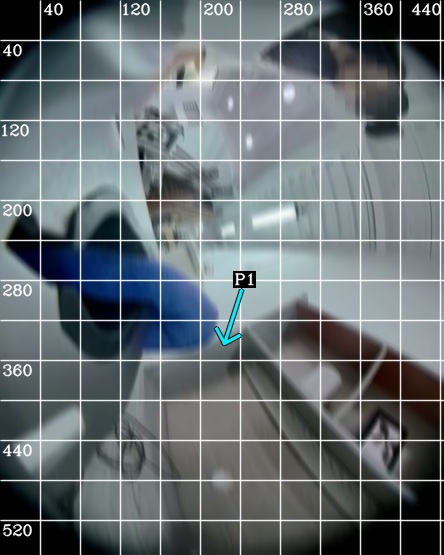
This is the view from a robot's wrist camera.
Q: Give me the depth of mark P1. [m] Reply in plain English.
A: The z-distance from the camera to mark P1 is 0.367 meters.
